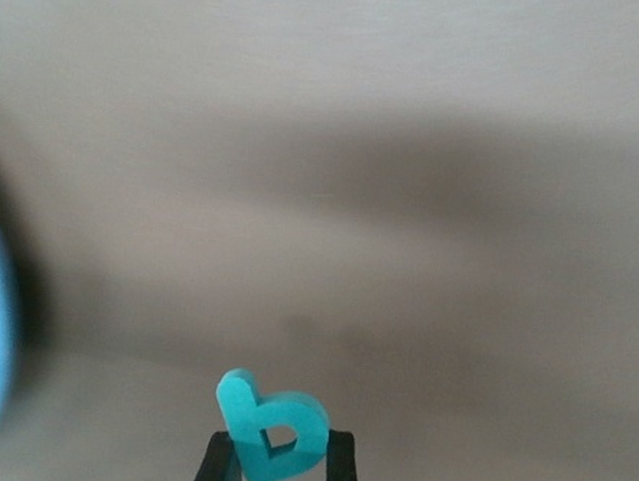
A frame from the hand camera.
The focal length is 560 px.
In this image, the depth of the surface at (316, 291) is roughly 0.214 meters.
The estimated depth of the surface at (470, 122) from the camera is 0.187 meters.
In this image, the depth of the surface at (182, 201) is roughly 0.212 meters.
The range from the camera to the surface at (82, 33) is 0.199 meters.
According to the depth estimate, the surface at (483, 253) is 0.199 meters from the camera.
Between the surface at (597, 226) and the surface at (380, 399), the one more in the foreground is the surface at (597, 226).
